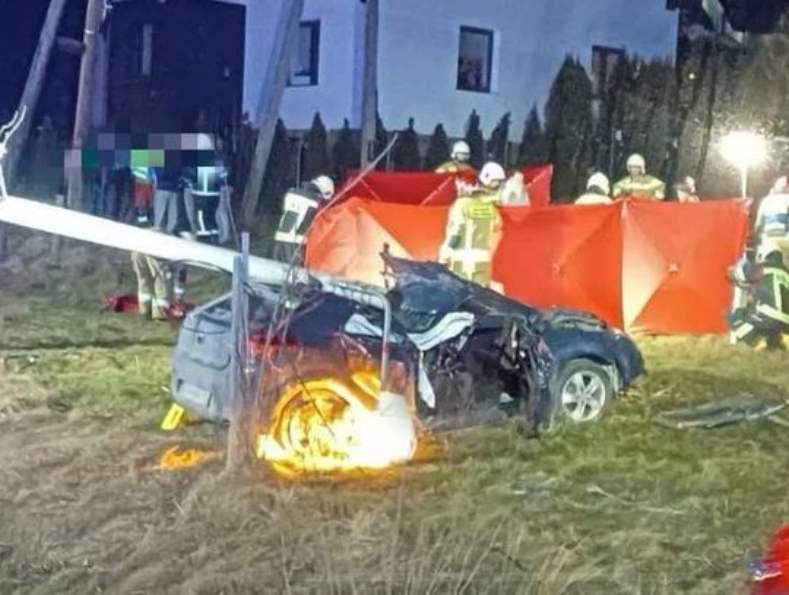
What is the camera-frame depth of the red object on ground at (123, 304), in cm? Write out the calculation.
Opposite edges: (104, 304), (138, 303)
Actual size across the view ≈ 33.2 cm
Size in pixels = √((138 − 104)² + (304 − 303)²) = 34 px
Focal length ≈ 1550 px
Distance from the camera = focal length × actual size / size in pixels = 1550 × 33.2 / 34 = 1513.5 cm
